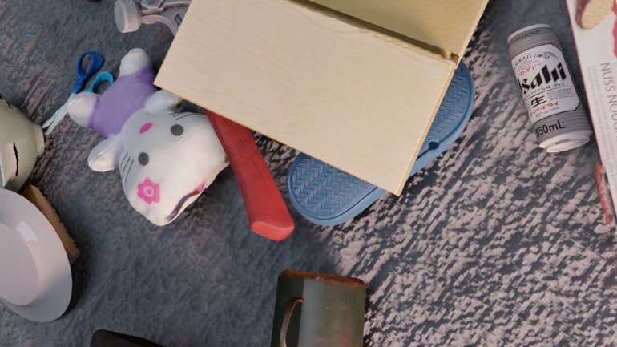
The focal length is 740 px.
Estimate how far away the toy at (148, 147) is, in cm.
81.5
